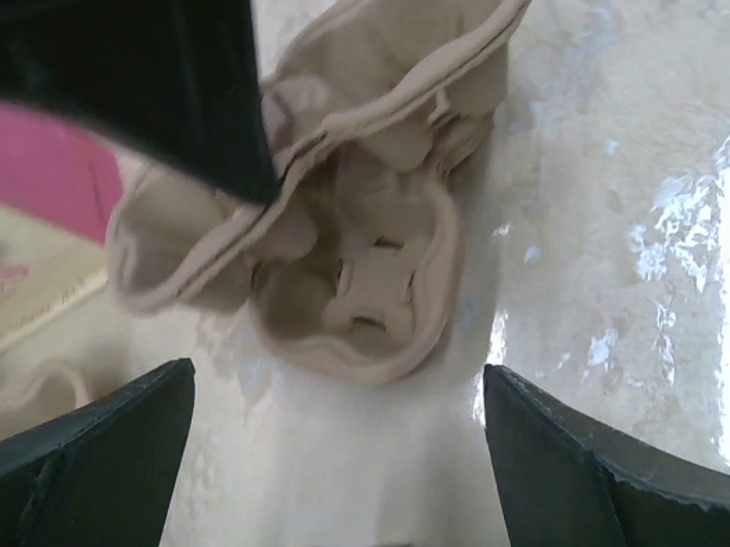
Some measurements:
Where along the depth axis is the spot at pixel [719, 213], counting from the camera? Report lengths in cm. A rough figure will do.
26 centimetres
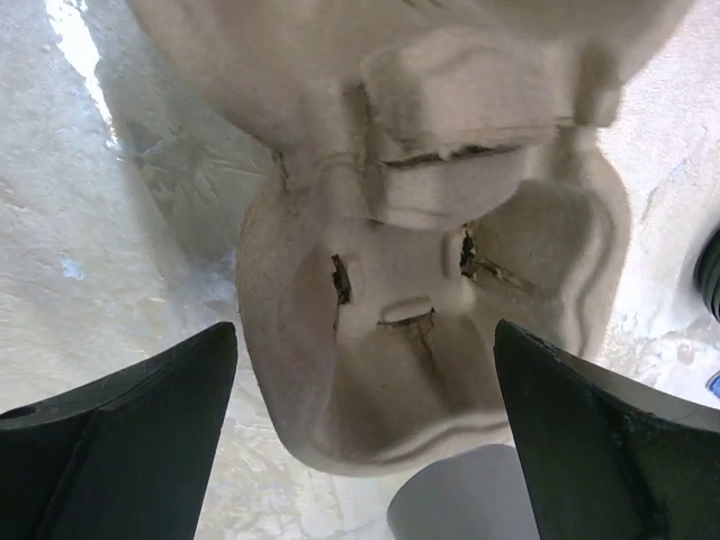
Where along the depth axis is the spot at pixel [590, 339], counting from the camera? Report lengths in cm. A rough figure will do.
14 centimetres
